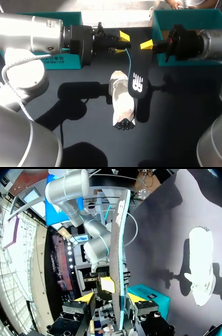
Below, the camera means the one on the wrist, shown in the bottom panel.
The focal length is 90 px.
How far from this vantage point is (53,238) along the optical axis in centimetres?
513.9

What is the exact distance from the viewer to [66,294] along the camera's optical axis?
16.521 ft

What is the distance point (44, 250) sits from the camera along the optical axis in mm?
4456

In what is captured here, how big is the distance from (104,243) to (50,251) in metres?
6.14

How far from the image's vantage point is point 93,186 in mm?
1409

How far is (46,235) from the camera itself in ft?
15.28

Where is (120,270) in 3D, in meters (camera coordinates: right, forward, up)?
(0.013, 0.109, -0.023)

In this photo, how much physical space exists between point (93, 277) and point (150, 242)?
18.29 inches

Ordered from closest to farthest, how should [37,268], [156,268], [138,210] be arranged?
[156,268], [138,210], [37,268]

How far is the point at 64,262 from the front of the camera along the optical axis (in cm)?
535.3

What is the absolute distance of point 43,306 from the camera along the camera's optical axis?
3.13m

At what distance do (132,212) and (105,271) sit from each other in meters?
0.64

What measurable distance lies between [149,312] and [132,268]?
0.85 metres

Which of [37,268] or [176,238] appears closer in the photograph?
[176,238]

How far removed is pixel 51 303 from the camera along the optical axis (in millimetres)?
3757

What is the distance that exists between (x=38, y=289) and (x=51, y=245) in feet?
10.07

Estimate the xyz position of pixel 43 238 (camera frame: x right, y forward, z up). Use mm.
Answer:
(-4399, 4406, 1047)

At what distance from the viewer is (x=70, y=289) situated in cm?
522.7

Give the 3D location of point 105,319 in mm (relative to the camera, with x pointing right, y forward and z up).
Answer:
(-343, 4342, -4185)

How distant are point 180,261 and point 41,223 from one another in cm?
651.7

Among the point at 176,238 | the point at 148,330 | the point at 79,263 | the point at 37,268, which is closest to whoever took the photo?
the point at 148,330

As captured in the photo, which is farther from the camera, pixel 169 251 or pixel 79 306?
pixel 169 251

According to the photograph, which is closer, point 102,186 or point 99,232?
point 99,232
